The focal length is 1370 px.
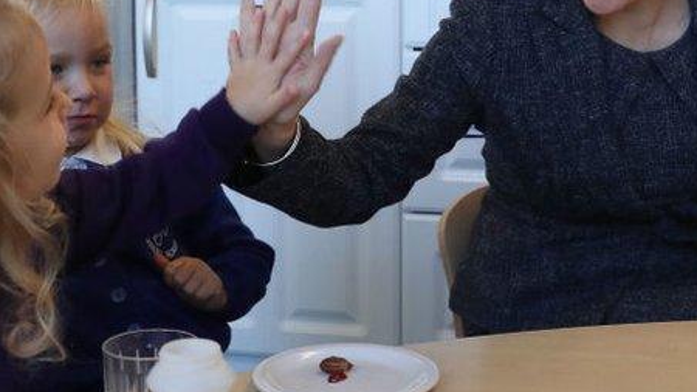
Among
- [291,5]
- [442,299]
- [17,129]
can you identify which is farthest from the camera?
[442,299]

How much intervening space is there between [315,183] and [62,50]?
32cm

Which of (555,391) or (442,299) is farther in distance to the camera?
(442,299)

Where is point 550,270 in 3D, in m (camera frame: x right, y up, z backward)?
(0.23, -0.09, -1.58)

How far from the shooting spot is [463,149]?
2589mm

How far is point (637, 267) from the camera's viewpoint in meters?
1.59

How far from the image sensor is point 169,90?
2735mm

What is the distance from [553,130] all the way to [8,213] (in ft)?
2.55

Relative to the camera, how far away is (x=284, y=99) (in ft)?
3.97

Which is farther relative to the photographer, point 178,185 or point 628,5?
point 628,5

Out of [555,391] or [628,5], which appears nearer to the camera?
[555,391]

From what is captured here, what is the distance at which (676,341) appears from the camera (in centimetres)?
111

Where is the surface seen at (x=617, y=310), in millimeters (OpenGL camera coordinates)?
(300, -128, -1533)

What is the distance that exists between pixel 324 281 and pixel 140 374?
1.87 m

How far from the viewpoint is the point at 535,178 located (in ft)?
5.24

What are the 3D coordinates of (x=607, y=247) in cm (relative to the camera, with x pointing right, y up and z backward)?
(30, -6, -159)

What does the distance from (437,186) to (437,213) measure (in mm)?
59

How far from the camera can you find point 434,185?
2606 millimetres

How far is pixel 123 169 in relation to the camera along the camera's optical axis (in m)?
1.25

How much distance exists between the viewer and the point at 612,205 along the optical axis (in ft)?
5.19

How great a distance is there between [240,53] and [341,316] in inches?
61.7

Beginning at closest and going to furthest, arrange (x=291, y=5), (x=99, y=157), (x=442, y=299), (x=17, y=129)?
(x=17, y=129) < (x=291, y=5) < (x=99, y=157) < (x=442, y=299)

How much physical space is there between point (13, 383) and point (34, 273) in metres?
0.09
